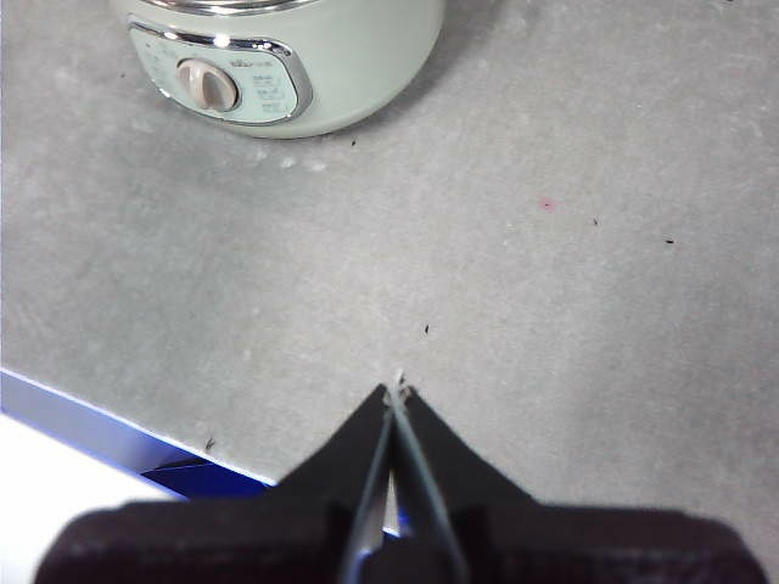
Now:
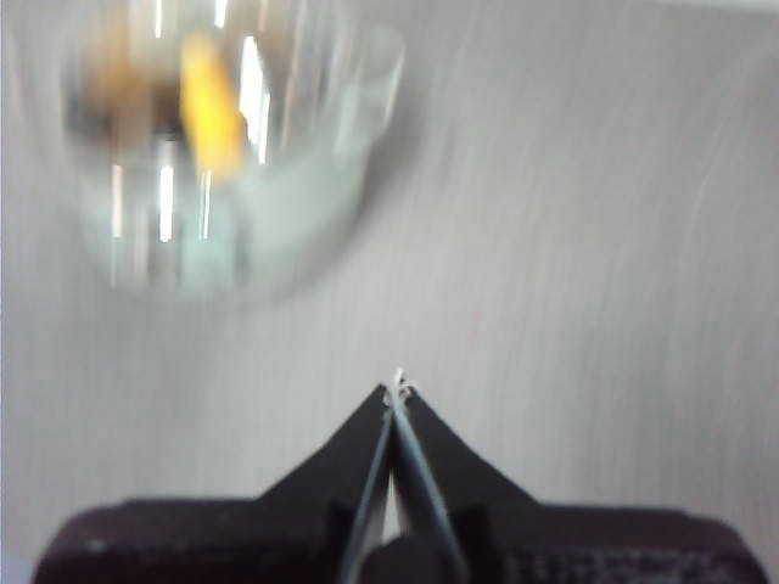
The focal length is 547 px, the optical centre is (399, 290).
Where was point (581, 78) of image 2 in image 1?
out of view
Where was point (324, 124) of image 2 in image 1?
out of view
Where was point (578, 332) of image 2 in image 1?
[666, 221]
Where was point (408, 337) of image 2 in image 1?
[475, 210]
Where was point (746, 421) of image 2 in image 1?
out of view
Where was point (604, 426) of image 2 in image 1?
[679, 323]
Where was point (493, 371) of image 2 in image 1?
[565, 255]
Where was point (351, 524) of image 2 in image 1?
on the gripper
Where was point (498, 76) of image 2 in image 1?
out of view
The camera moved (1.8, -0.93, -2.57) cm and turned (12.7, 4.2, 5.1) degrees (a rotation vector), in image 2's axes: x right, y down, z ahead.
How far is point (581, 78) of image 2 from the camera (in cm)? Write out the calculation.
Match in image 1: out of view, so can't triangulate
Depth by eye ≈ 61.6 cm
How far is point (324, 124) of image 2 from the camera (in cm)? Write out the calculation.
Match in image 1: out of view, so can't triangulate
Depth by eye ≈ 38.9 cm
